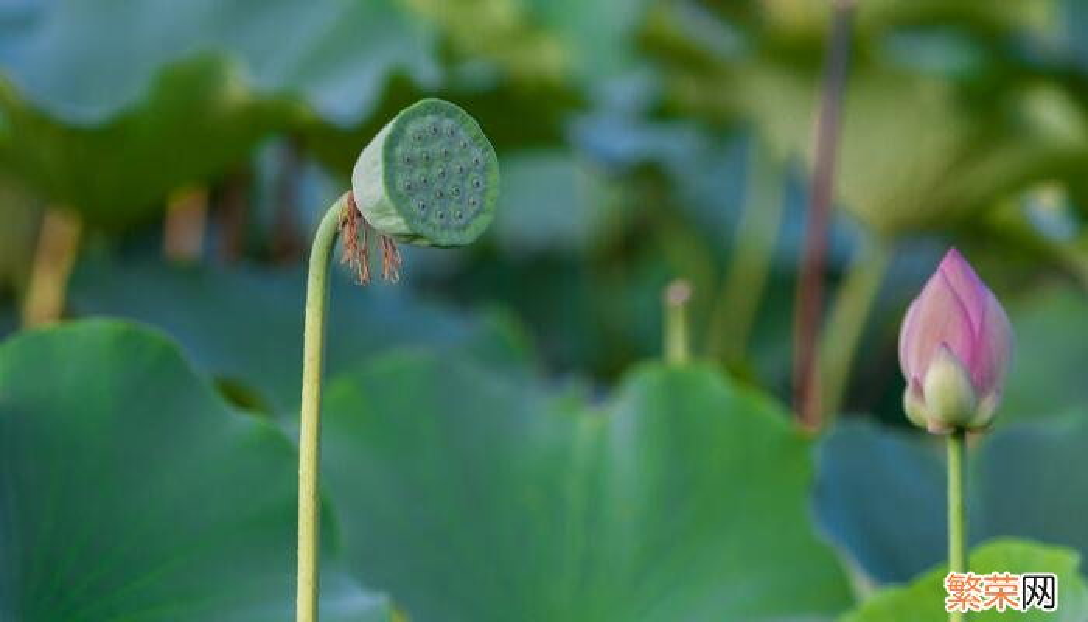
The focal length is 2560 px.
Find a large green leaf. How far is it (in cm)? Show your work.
Location: (272, 322)
Opposite edges: (70, 297), (524, 347)
Size in the image = sqrt((524 - 70)^2 + (347 - 297)^2) = 457 px
Physical size: about 47.8 cm
Depth = focal length * physical size / size in the image = 2560 * 47.8 / 457 = 267.8 cm
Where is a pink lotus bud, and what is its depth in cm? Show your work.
Location: (953, 350)
Opposite edges: (947, 431), (959, 254)
Size in the image = sqrt((959 - 947)^2 + (431 - 254)^2) = 177 px
Physical size: about 10.5 cm
Depth = focal length * physical size / size in the image = 2560 * 10.5 / 177 = 151.9 cm
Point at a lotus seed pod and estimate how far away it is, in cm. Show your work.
Location: (428, 176)
Opposite edges: (370, 224), (482, 132)
Size in the image = sqrt((482 - 370)^2 + (224 - 132)^2) = 145 px
Physical size: about 7.8 cm
Depth = focal length * physical size / size in the image = 2560 * 7.8 / 145 = 137.7 cm
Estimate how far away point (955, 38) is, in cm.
329.5
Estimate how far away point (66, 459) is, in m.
1.741
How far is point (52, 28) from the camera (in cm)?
278.8
